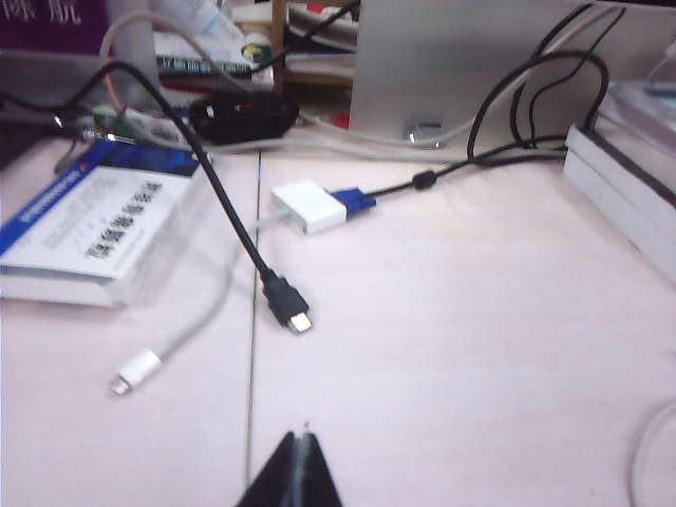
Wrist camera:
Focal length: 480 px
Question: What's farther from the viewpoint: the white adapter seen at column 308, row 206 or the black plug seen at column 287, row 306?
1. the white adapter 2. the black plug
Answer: 1. the white adapter

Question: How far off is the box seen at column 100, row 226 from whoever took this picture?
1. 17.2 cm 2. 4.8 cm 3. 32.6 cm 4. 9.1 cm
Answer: 3. 32.6 cm

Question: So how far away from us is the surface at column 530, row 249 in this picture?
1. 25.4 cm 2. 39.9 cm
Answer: 2. 39.9 cm

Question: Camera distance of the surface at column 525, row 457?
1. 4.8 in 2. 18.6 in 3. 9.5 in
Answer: 3. 9.5 in

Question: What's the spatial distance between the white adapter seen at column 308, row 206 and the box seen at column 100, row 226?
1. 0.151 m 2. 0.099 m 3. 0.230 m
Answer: 1. 0.151 m

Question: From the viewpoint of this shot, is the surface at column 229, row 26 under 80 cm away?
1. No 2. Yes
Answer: 2. Yes

